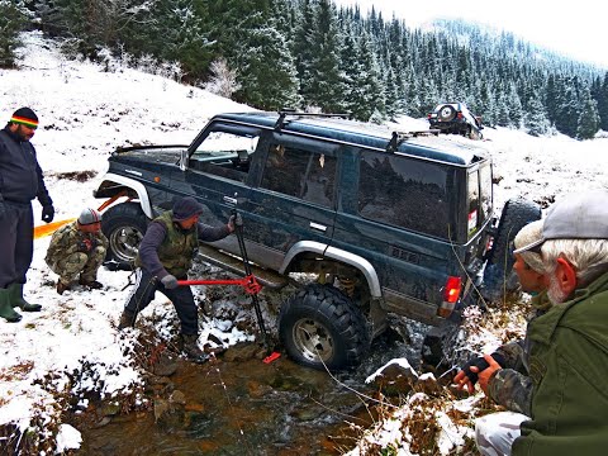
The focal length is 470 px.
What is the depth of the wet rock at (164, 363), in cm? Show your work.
Edges: (155, 360), (175, 372)
Real size ≈ 24.0 cm
Size in pixels = √((175 − 155)² + (372 − 360)²) = 23 px
Depth = focal length × real size ÷ size in pixels = 470 × 24.0 ÷ 23 = 490.4 cm
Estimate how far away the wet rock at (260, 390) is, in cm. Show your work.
Edges: (247, 389), (270, 389)
Real size ≈ 22.4 cm
Size in pixels = 270 − 247 = 23 px
Depth = focal length × real size ÷ size in pixels = 470 × 22.4 ÷ 23 = 457.7 cm
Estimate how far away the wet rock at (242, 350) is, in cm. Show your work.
Edges: (223, 354), (260, 349)
Real size ≈ 41.0 cm
Size in pixels = √((260 − 223)² + (354 − 349)²) = 37 px
Depth = focal length × real size ÷ size in pixels = 470 × 41.0 ÷ 37 = 520.8 cm
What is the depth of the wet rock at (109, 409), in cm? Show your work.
Edges: (101, 408), (120, 408)
Real size ≈ 16.7 cm
Size in pixels = 120 − 101 = 19 px
Depth = focal length × real size ÷ size in pixels = 470 × 16.7 ÷ 19 = 413.1 cm
